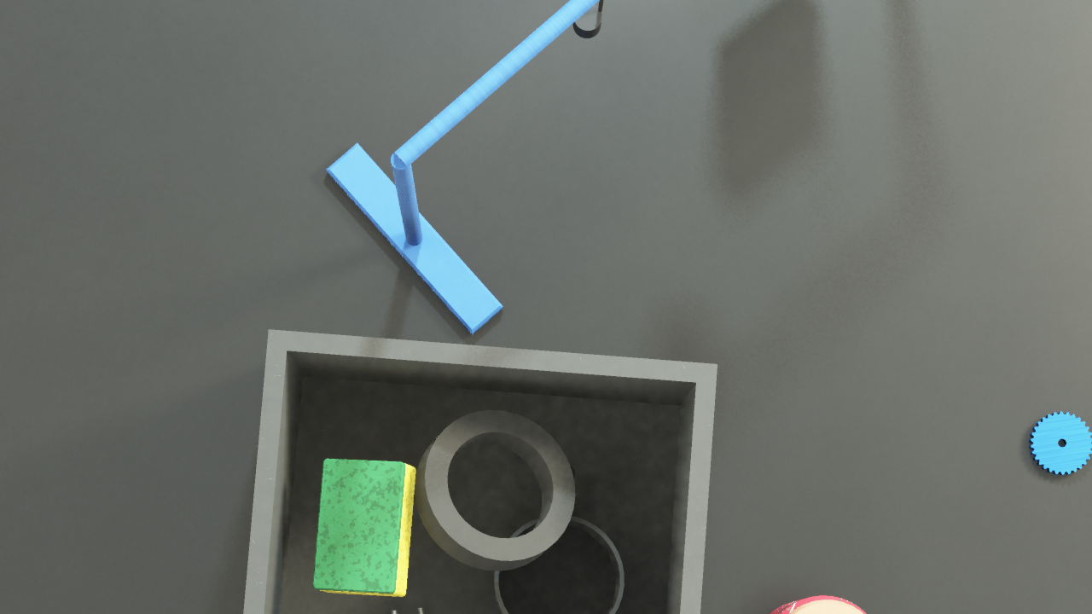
[request] So how far away from us is the mug at [565, 575] in this picture?
A. 0.89 m B. 0.58 m C. 2.12 m D. 1.37 m
[reply] C.
[request] How far is the sponge at [364, 527] away from the mug at [565, 575]?
A. 0.31 m B. 0.19 m
[reply] B.
[request] Work out how far the cap at [589, 23] is from the camera's viewpoint.
A. 1.91 m B. 0.58 m C. 3.46 m D. 1.06 m
[reply] A.
[request] Taking 1.5 m as the threshold, is the sponge at [364, 527] beyond it from the camera?
A. Yes B. No
[reply] A.
[request] What's the z-distance of the point at [929, 263] from the camera?
A. 2.16 m B. 1.19 m C. 3.92 m D. 0.65 m
[reply] A.
[request] How far does the camera sit from the gear at [1050, 446]?
A. 3.28 m B. 2.13 m C. 0.90 m D. 1.39 m
[reply] B.
[request] Is the gap between the camera and the point at [509, 328] smaller than 3.6 m?
A. No B. Yes
[reply] B.
